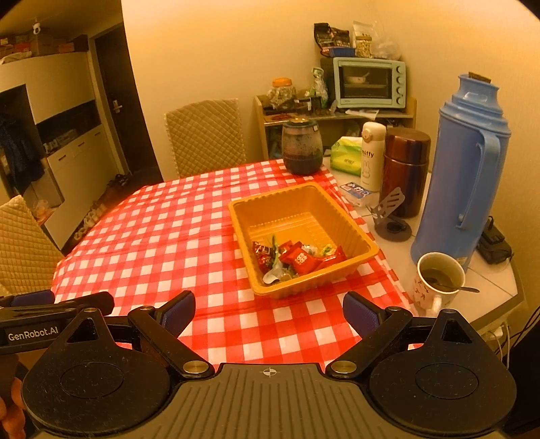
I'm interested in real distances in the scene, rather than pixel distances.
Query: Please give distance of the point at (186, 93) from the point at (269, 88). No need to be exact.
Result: Roughly 52 centimetres
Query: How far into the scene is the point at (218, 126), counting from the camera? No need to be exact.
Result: Roughly 130 centimetres
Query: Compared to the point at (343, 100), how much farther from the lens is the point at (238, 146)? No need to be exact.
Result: Roughly 18 centimetres
